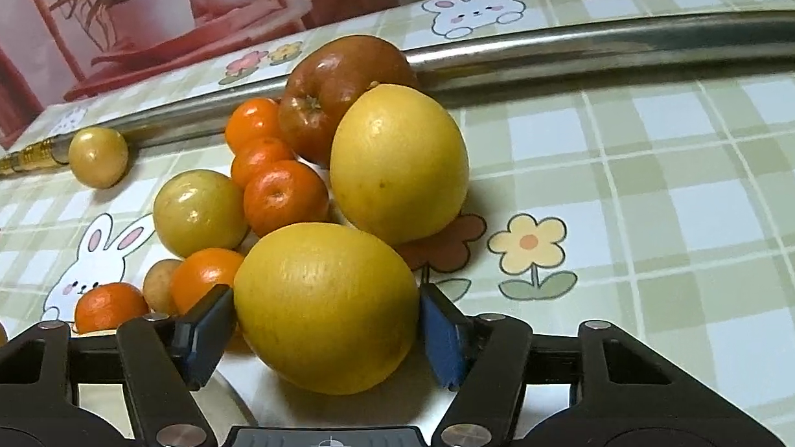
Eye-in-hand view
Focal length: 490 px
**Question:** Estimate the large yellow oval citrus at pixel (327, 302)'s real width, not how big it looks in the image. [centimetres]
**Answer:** Roughly 5.2 cm.

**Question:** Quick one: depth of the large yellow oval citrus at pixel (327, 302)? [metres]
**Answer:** Roughly 0.118 m.

